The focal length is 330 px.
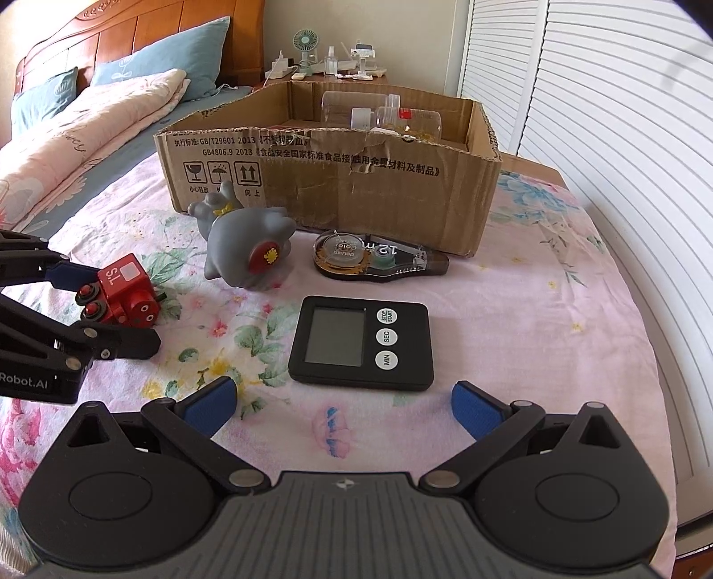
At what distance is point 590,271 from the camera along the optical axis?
213 mm

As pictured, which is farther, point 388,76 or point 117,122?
point 388,76

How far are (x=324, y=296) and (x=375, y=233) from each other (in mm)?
66

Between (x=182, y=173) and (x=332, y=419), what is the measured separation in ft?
0.70

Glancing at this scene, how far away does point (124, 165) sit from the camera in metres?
0.57

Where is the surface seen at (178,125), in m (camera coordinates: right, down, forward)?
(-0.139, -0.151, 0.223)

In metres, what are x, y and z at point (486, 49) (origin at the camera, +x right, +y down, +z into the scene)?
(0.489, -0.881, 0.804)

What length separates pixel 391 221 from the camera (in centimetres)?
21.0

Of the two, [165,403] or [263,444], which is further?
[263,444]

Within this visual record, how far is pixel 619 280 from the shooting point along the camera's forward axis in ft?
0.68

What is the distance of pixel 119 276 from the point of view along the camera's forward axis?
16.5 cm

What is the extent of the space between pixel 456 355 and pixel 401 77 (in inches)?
58.23

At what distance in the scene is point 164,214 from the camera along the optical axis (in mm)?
255

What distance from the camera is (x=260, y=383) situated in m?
0.15

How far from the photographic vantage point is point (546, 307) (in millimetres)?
189

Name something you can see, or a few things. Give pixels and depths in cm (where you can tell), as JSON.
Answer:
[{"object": "grey rubber toy", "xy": [247, 249], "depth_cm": 17.3}, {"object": "open cardboard box", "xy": [338, 177], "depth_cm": 19.8}, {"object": "black digital timer", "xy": [362, 343], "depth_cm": 16.3}, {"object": "tape dispenser", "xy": [379, 261], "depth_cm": 20.3}, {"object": "folded quilt", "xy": [80, 129]}, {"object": "train", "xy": [121, 297], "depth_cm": 15.8}]

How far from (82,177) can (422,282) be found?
0.79 metres

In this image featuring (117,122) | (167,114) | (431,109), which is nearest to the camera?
(431,109)
